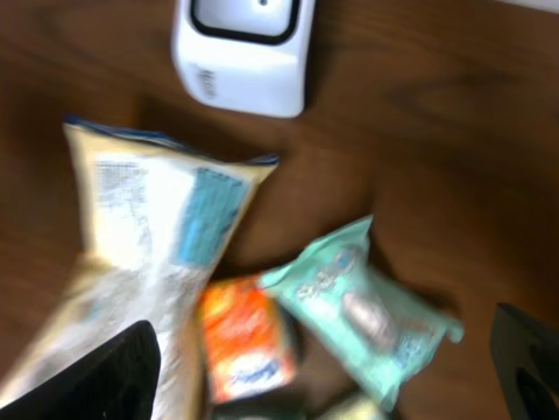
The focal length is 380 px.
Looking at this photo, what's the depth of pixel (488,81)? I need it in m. I'd say 0.292m.
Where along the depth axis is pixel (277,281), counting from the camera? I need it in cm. That's 24.8cm.
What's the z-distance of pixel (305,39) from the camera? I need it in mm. Roughly 244mm.
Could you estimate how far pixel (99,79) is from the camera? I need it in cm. It's about 32.6cm away.
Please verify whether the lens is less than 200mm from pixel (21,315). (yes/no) no
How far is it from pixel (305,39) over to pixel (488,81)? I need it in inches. That's roughly 6.3in.
